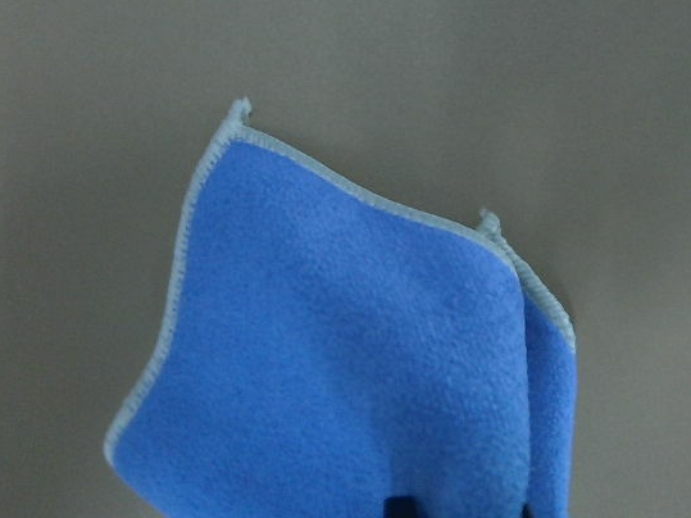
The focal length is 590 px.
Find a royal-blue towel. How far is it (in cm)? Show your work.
Position in the image: (366, 350)
Endpoints: (169, 296), (573, 431)
Span in pixels = √((573 − 169)² + (431 − 296)²) = 426 px
Real span ≈ 13.9 cm
Depth = focal length × real span ÷ span in pixels = 590 × 13.9 ÷ 426 = 19.3 cm
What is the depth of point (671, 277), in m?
0.200
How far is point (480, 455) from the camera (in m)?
0.154
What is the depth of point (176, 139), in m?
0.200
